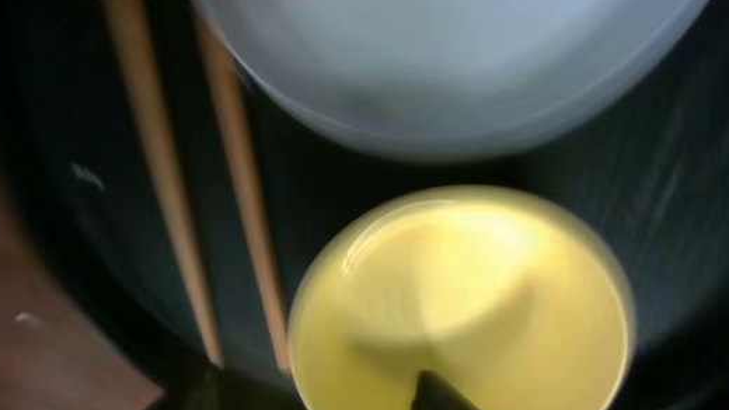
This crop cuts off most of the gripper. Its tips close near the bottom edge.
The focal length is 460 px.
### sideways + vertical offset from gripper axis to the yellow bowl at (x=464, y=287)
right 69 millimeters / down 39 millimeters

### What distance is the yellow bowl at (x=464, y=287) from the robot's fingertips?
about 130 millimeters

